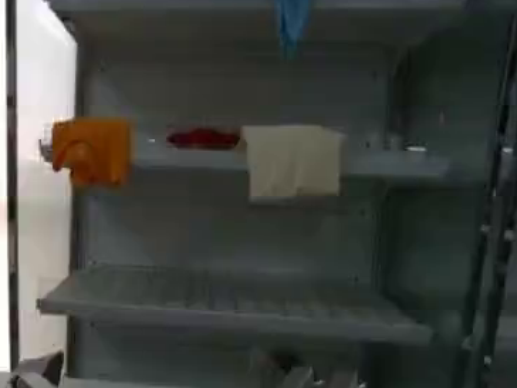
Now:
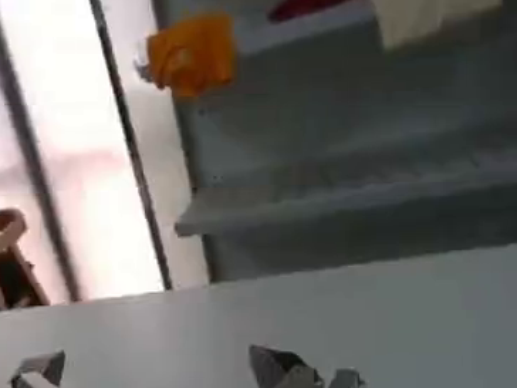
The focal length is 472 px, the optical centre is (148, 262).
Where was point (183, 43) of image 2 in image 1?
[86, 138]
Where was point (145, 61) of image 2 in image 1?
[49, 142]
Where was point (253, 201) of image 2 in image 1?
[118, 295]
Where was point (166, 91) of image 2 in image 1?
[63, 172]
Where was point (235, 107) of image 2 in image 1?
[127, 204]
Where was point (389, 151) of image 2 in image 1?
[248, 281]
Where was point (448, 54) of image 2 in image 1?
[307, 214]
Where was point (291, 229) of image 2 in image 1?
[152, 328]
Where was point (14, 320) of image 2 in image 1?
out of view
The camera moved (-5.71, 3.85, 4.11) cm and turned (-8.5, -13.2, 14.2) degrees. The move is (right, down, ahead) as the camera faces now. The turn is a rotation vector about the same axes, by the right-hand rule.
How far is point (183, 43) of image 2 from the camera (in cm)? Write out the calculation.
Match in image 1: (86, 138)
Lens distortion: small
Corrected for the turn = (86, 138) rotated by (8.5, 13.2, -14.2) degrees = (155, 68)
Parallax in x = 155 - 183 = -28 px
Pixels from centre = 155 - 148 = 7 px
Depth = (focal length · move right - pixels from centre · move ahead) / parallax = (472 · (-5.71) - 7 · 4.11) / (-28) = (-2695.12 - 28.77) / (-28) = -2723.89 / (-28) = 97.3 cm
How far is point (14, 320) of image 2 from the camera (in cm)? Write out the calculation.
Match in image 1: out of view, so can't triangulate
Depth ≈ 64.6 cm
